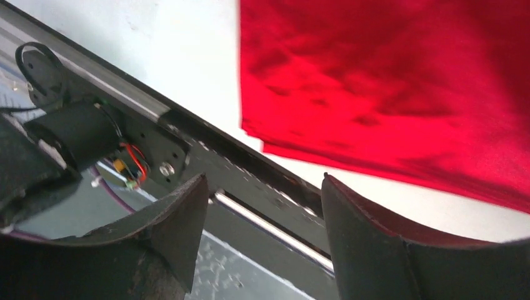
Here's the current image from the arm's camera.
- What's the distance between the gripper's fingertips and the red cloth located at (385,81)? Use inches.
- Roughly 4.3 in
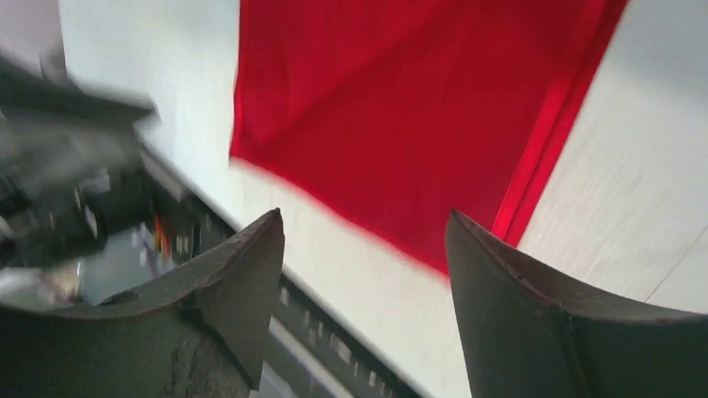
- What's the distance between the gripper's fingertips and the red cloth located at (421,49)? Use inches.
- Roughly 4.8 in
